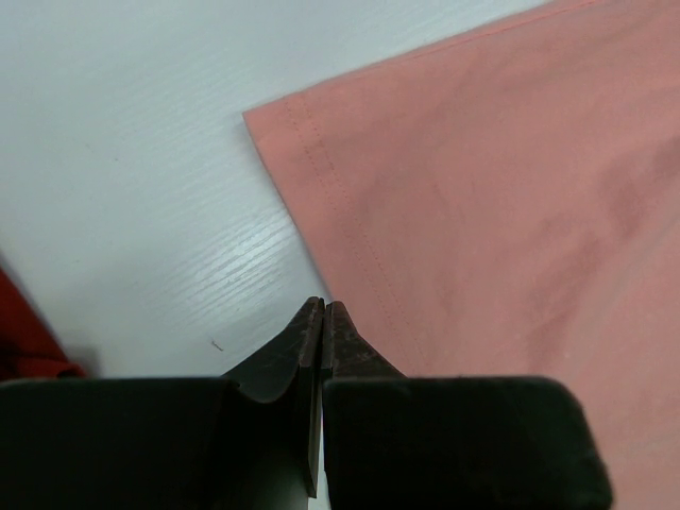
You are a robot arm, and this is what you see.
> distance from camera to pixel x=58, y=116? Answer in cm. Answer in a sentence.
The depth at pixel x=58, y=116 is 17.4 centimetres.
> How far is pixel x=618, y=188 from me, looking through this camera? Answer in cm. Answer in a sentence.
Pixel x=618, y=188 is at a depth of 18.3 centimetres.
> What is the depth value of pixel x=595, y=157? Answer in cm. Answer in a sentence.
In camera coordinates, pixel x=595, y=157 has a depth of 18.2 centimetres.
